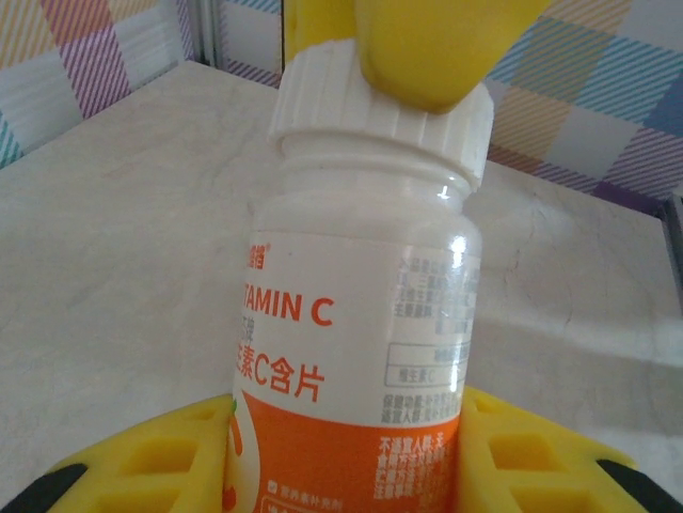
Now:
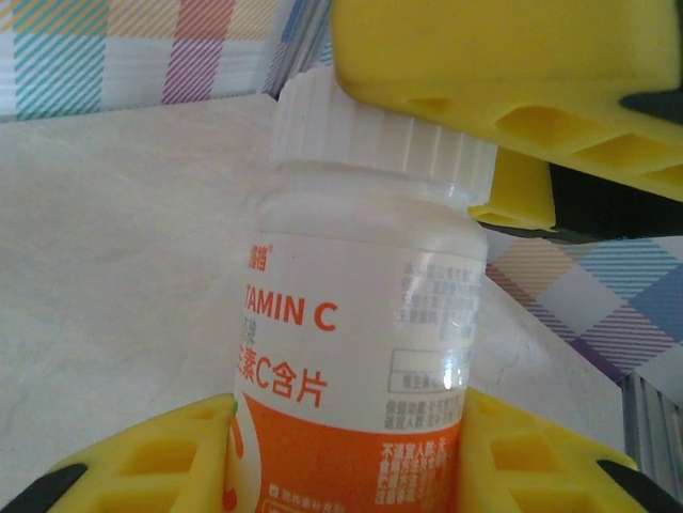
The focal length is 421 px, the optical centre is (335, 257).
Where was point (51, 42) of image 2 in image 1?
out of view
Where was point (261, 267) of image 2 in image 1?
moved
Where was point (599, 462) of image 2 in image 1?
on the gripper
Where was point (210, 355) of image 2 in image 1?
[204, 354]
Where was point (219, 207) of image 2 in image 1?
[172, 203]
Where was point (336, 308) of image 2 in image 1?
moved
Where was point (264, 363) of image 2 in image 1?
moved
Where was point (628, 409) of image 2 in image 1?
[672, 238]
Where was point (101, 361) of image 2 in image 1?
[101, 401]
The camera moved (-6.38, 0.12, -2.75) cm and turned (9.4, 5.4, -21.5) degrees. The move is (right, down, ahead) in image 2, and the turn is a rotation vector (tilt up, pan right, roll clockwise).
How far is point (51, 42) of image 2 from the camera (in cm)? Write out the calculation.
In image 1: out of view, so can't triangulate
Estimated depth ≈ 39.4 cm
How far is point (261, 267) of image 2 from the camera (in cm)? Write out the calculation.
In image 1: it moved, so can't triangulate
Estimated depth ≈ 7.3 cm
